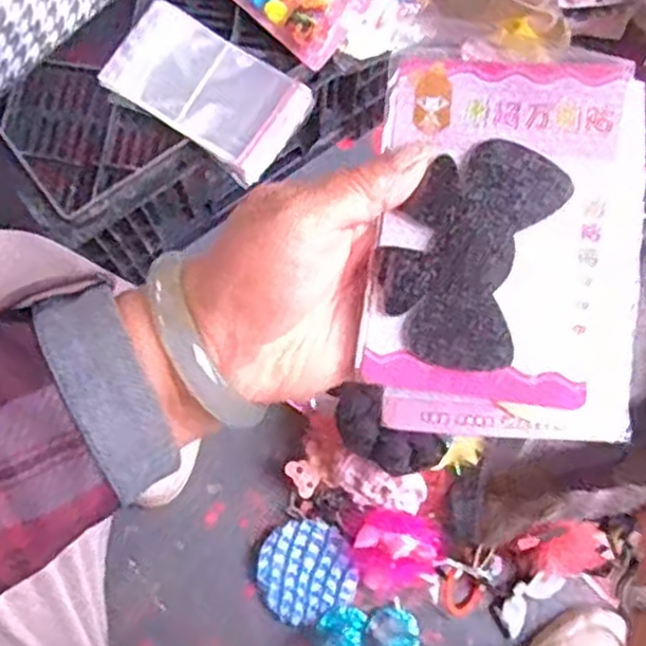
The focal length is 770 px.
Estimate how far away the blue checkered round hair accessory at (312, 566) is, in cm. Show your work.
Edges: (304, 518), (304, 626)
Actual size: about 10.5 cm
Size in pixels = 626 - 518 = 108 px
Distance = focal length * actual size / size in pixels = 770 * 10.5 / 108 = 74.9 cm
